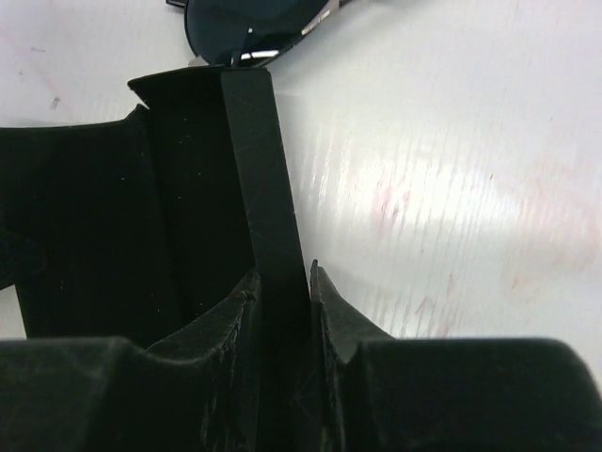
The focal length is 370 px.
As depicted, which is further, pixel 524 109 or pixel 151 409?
pixel 524 109

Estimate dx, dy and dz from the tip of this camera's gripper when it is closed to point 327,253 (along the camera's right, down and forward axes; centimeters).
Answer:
(1.7, -0.8, 1.5)

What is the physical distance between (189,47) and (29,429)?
0.167m

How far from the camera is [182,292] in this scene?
16.3 centimetres

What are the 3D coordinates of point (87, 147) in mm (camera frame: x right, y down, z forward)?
(-95, -36, 161)

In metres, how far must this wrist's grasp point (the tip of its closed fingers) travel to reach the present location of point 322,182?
0.045

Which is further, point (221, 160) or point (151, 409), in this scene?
point (221, 160)

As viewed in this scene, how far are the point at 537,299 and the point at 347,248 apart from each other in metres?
0.087

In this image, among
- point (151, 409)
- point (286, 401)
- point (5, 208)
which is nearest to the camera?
point (151, 409)

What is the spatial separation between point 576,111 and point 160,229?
0.619ft

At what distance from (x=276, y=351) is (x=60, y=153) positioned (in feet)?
0.415

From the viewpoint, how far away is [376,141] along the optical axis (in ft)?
0.531

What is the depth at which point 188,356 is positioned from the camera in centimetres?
6.8

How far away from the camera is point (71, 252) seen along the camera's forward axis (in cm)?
15.9

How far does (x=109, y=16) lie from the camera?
163mm

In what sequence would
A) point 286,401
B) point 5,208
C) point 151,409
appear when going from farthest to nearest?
point 5,208 > point 286,401 > point 151,409

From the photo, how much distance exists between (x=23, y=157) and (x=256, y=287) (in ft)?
0.402

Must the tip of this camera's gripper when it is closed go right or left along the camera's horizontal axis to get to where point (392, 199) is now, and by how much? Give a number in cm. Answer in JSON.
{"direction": "right", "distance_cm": 4.5}

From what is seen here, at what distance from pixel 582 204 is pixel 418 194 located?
72 mm

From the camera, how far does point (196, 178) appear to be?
0.160 metres

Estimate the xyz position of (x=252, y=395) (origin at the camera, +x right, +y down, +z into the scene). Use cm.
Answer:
(-1.6, 5.3, 11.6)

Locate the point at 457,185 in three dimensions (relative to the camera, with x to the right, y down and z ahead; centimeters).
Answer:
(6.8, -1.8, 16.1)

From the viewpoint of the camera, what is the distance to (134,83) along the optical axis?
0.513 feet

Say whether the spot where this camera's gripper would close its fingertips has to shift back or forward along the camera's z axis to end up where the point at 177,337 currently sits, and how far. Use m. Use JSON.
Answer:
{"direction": "back", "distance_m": 0.067}

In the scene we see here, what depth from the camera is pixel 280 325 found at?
136 millimetres

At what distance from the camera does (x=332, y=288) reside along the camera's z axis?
119 mm
